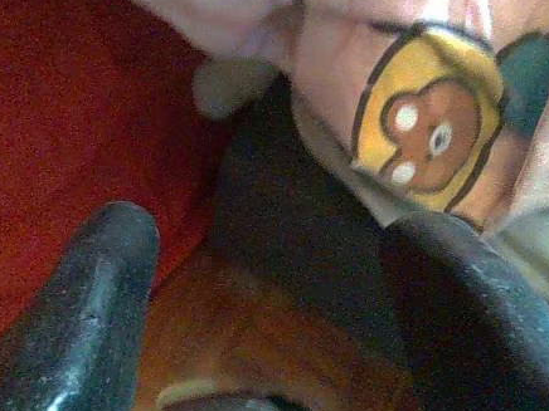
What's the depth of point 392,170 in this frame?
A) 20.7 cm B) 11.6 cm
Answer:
A
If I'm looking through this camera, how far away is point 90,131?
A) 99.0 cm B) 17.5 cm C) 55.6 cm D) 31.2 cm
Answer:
D
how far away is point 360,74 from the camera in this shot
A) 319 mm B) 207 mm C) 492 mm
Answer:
B
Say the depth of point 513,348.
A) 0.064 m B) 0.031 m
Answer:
A
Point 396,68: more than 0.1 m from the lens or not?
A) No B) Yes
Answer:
B
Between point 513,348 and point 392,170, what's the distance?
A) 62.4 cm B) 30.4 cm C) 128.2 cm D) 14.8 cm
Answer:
D
